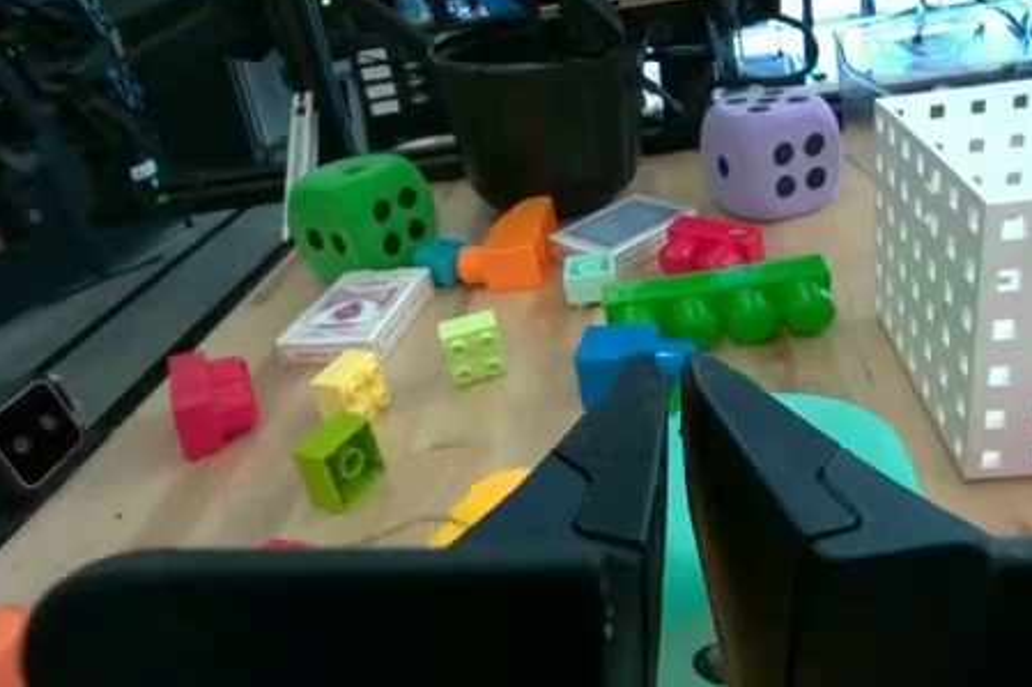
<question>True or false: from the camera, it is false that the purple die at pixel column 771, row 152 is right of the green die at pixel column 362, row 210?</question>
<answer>False.</answer>
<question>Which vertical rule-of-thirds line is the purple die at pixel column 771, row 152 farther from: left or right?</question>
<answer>Left.</answer>
